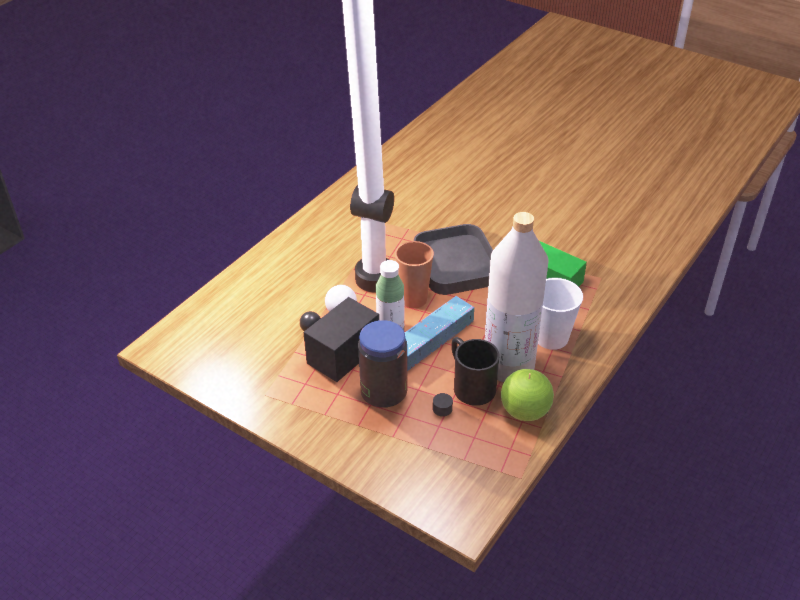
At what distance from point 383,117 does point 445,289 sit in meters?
2.162

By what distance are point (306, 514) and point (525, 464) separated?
1.062 m

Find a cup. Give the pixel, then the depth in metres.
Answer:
[558, 320], 1.565 metres

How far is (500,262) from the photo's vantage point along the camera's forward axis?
55.96 inches

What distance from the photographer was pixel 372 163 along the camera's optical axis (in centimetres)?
155.2

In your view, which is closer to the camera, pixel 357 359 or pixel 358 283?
pixel 357 359

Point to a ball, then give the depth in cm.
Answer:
[308,319], 163.3 cm

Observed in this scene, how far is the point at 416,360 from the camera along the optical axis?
1594 millimetres

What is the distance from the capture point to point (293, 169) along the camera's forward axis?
349.5 centimetres

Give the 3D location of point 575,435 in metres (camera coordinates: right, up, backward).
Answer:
(0.476, -0.368, -2.553)

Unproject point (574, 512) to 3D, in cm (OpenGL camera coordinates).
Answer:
(43.9, -53.5, -237.0)

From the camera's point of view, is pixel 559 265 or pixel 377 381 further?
pixel 559 265

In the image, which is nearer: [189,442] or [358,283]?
[358,283]

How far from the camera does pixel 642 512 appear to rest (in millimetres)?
2369

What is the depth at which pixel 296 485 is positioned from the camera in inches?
95.96

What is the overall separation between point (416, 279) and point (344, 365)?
8.12 inches

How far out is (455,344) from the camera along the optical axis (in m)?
1.561

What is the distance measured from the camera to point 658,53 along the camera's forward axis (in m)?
2.406

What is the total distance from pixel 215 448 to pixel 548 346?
4.006 ft
